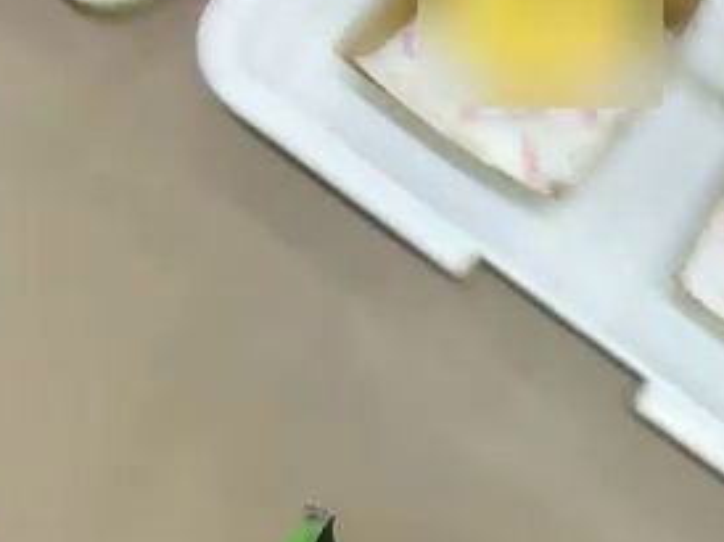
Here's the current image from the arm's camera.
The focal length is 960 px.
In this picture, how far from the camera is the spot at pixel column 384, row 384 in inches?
17.7
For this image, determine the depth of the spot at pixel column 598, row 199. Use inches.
17.9
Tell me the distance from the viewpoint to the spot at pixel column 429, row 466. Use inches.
17.4
